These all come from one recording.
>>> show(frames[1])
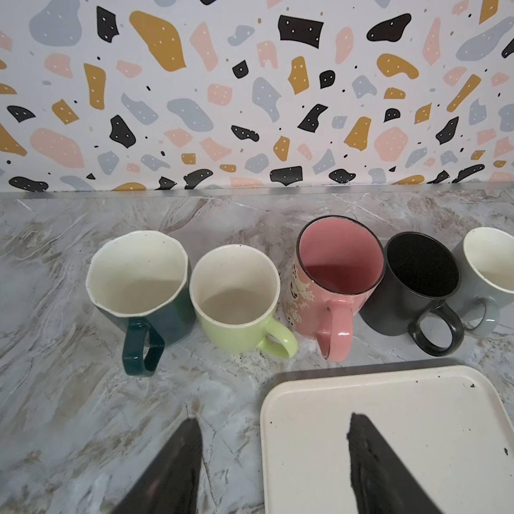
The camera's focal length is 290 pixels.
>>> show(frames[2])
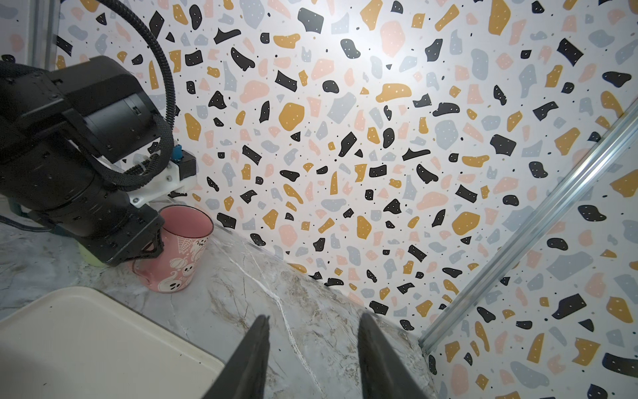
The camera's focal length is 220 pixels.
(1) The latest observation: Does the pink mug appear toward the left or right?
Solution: left
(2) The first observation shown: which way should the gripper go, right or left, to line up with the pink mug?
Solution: right
